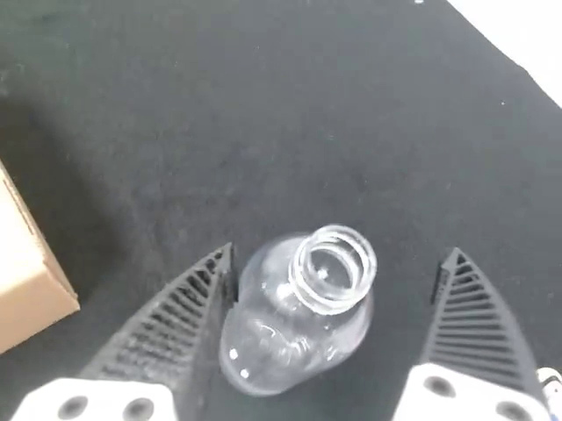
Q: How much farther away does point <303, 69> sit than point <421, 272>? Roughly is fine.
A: How much farther point <303, 69> is than point <421, 272> from the camera: 6 centimetres.
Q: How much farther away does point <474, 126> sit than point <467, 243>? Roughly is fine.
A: How much farther point <474, 126> is than point <467, 243> from the camera: 5 centimetres.
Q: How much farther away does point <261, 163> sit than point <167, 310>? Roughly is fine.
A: How much farther point <261, 163> is than point <167, 310> from the camera: 13 centimetres.
